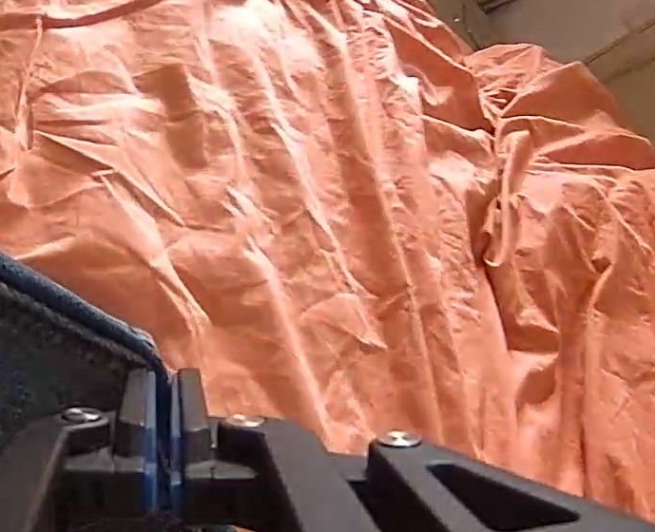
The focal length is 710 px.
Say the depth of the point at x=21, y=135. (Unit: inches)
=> 12.1 in
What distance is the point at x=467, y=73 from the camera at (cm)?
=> 82.4 cm
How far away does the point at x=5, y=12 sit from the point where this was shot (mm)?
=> 319 mm
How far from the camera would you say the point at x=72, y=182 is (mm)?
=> 317 mm
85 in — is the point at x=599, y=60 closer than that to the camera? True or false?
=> true
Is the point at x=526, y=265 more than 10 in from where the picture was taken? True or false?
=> true
